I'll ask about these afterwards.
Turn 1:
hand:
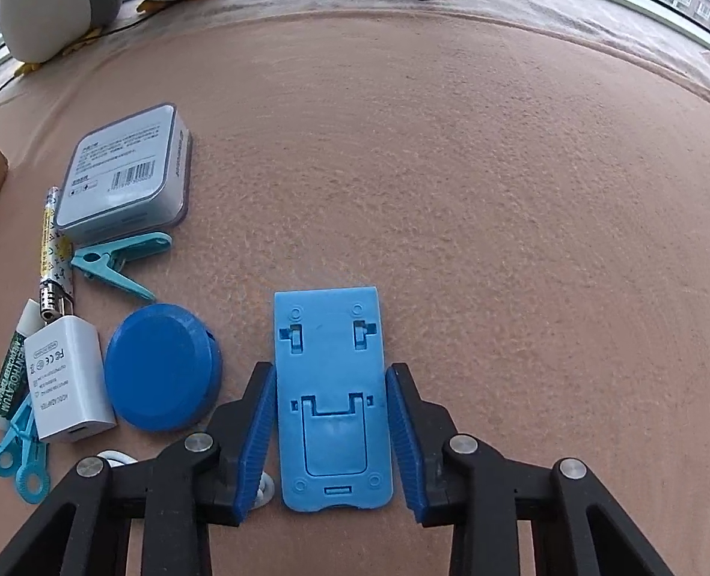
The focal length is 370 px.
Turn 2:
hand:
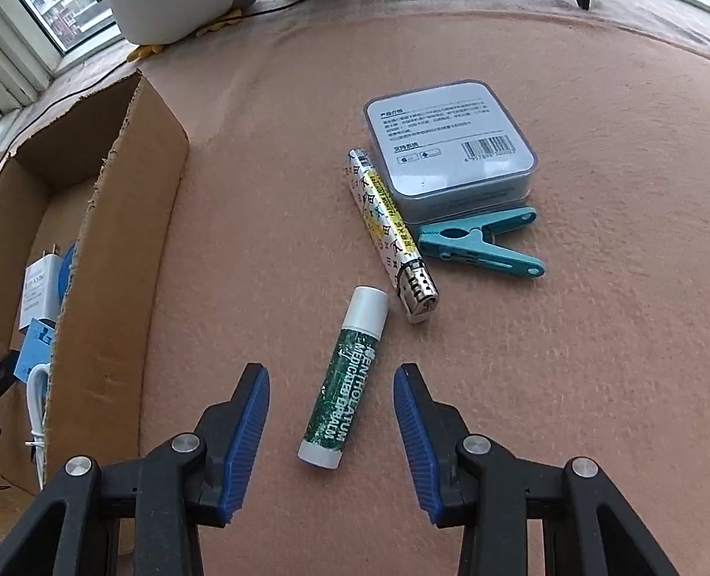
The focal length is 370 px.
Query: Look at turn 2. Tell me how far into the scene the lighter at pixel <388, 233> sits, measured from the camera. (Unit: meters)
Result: ~0.143 m
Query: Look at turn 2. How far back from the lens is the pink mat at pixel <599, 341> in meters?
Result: ~0.131 m
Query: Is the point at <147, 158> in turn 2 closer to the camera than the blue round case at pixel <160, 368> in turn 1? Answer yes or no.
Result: no
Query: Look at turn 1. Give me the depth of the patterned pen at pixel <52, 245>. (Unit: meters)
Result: ~0.135 m
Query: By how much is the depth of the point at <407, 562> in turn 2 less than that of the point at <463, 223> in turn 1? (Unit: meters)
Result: 0.043 m
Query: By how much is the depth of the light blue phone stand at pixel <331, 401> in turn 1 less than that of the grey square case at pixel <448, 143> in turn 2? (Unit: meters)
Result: 0.035 m
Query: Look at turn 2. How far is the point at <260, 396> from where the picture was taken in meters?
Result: ~0.100 m
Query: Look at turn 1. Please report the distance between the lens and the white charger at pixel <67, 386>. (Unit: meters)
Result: ~0.107 m
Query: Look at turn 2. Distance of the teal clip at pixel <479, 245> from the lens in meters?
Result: ~0.144 m
